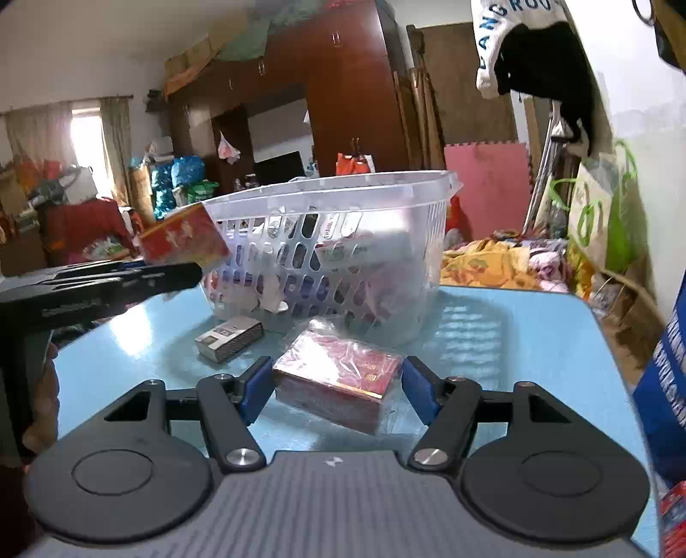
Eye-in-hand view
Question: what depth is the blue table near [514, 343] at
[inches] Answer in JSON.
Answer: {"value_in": 9.0}

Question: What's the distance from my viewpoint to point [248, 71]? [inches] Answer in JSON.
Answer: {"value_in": 95.0}

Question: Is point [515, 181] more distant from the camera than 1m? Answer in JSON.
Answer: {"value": true}

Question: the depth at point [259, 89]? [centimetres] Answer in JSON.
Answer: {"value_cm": 245.6}

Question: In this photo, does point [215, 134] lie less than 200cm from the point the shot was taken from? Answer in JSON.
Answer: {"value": false}

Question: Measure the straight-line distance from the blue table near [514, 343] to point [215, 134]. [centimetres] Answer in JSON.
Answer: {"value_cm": 343.3}

